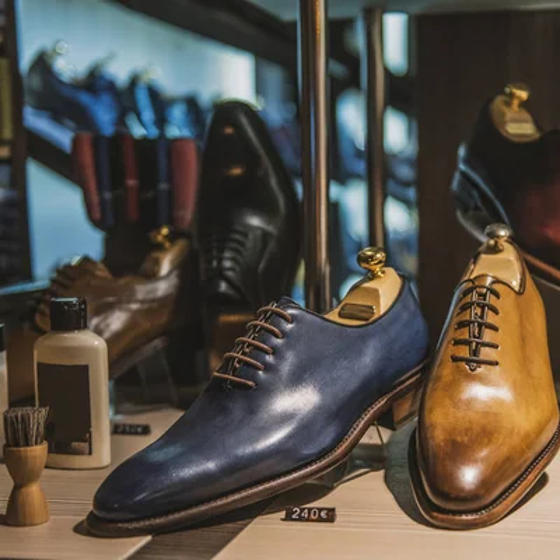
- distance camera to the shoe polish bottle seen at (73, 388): 100.1 cm
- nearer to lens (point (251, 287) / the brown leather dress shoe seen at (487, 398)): the brown leather dress shoe seen at (487, 398)
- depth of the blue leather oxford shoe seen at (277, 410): 92.0 cm
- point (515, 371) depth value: 95.7 cm
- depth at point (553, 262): 111.1 cm
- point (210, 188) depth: 128.8 cm
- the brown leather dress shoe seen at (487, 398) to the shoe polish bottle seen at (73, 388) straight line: 31.7 cm
